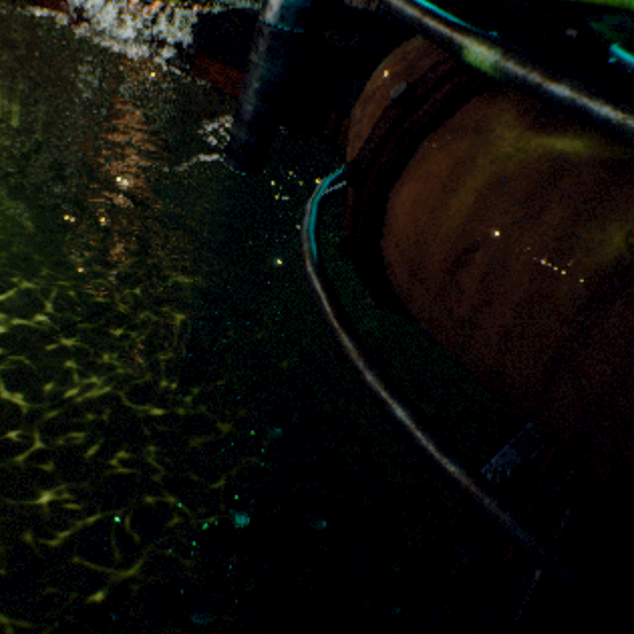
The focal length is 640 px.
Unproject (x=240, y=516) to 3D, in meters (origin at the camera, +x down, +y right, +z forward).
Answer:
(1.31, -0.52, 4.25)

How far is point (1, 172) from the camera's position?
1451cm

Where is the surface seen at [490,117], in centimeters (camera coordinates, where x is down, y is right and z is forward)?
(-62, 53, 204)

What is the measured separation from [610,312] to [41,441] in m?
9.28

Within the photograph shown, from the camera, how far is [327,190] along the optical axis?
346 cm

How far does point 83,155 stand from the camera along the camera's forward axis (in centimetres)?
1467

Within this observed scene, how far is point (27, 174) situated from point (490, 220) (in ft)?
49.4

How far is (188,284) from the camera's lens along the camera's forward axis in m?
13.0

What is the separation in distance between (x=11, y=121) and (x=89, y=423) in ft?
31.3

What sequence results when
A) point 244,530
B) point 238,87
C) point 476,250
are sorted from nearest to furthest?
point 476,250
point 244,530
point 238,87

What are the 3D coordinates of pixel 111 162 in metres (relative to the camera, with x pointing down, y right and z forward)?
(-3.62, -4.81, 14.56)

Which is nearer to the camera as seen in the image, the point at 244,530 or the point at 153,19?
the point at 244,530

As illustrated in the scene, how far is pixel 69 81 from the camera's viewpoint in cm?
1407

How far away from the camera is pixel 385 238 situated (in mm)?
2340

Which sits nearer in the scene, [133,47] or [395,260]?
[395,260]

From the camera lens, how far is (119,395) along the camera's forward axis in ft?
34.9

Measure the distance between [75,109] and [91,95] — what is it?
67cm

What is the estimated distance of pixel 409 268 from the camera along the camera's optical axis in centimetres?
221

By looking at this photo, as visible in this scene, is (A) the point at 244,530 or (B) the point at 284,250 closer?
(A) the point at 244,530

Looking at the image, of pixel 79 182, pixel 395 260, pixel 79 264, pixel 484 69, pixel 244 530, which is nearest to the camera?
pixel 484 69

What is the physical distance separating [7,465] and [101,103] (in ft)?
28.2

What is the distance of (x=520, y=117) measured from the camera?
1.99m

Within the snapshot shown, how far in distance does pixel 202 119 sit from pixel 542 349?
39.4 feet
